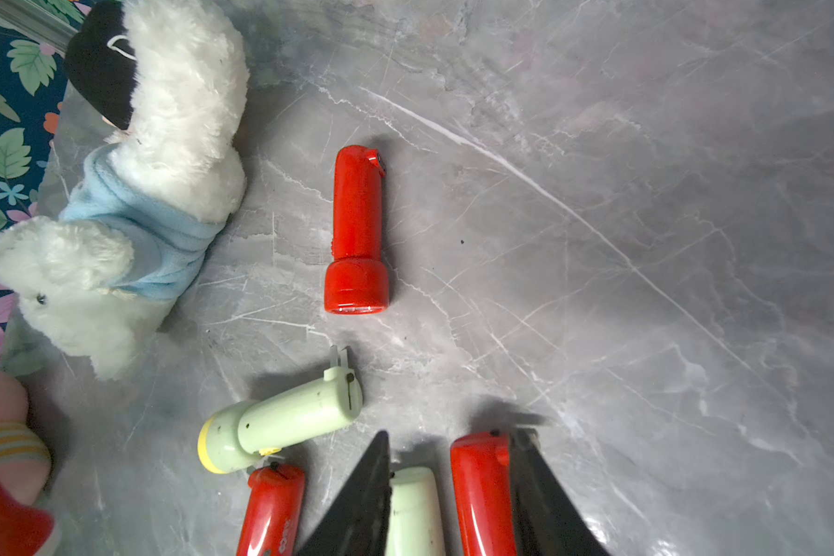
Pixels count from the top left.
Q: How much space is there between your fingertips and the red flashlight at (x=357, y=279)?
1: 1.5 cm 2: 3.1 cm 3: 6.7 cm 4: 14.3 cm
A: 4
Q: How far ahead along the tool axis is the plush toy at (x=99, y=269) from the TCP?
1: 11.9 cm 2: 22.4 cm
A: 1
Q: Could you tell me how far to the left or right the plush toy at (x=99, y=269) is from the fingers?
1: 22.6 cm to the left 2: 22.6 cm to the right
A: 1
